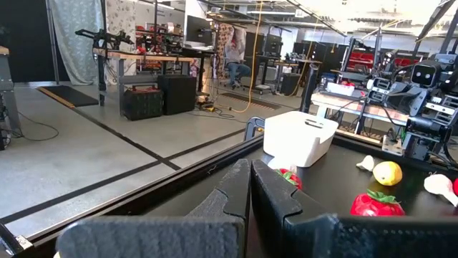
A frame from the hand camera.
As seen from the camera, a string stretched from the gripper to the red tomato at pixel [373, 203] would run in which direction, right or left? right
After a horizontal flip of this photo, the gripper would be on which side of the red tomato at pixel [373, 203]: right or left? right
